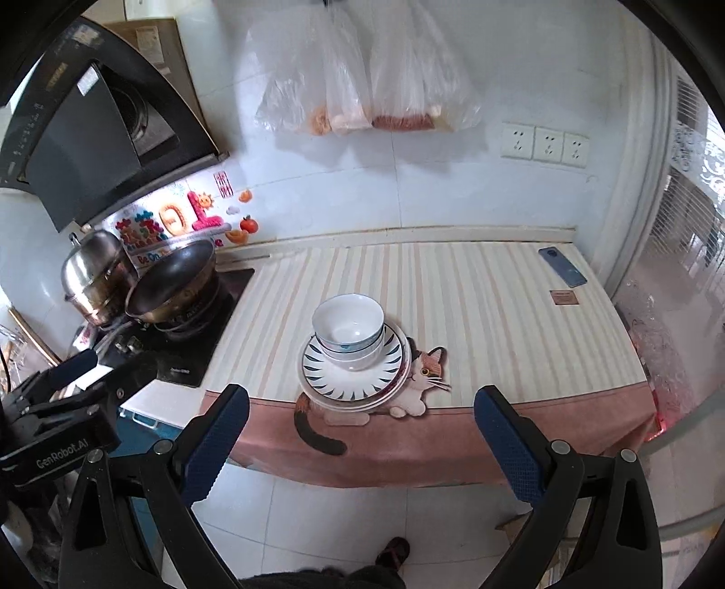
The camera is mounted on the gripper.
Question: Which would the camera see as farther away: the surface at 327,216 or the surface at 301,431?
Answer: The surface at 327,216

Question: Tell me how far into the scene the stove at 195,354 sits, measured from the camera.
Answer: 0.592 m

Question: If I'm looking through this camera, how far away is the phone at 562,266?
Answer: 0.599 m

